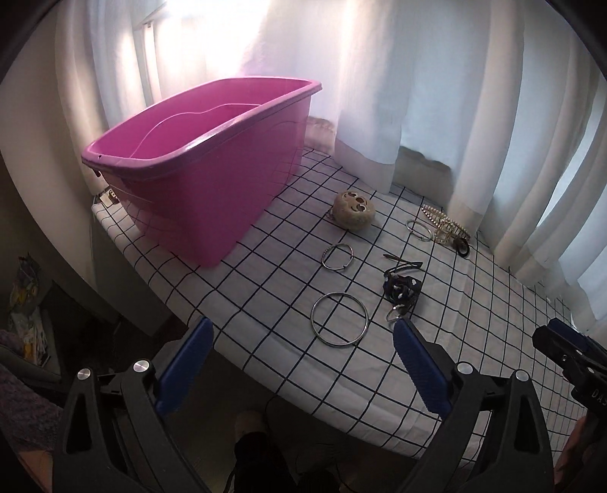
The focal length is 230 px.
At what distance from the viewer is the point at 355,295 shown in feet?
0.979

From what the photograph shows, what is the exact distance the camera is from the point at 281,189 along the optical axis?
0.419 m

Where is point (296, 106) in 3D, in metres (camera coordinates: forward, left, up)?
(0.300, 0.011, 0.222)

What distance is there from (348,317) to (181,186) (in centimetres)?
23.7

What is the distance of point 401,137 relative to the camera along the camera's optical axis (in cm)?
36.3

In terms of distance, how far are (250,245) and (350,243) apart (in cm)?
15.1

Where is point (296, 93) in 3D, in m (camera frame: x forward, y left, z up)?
(0.263, 0.011, 0.218)

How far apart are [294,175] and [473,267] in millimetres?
391

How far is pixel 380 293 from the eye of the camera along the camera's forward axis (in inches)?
11.87

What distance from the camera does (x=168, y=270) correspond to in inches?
11.78

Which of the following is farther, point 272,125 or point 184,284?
point 184,284

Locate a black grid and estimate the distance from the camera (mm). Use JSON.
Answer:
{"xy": [266, 273], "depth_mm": 313}

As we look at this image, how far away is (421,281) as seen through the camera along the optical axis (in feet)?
1.035

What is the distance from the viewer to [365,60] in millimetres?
264

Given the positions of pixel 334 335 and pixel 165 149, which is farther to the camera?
pixel 165 149

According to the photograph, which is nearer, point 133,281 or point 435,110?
point 435,110

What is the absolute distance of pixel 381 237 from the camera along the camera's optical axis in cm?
36.3

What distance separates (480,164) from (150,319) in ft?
4.009
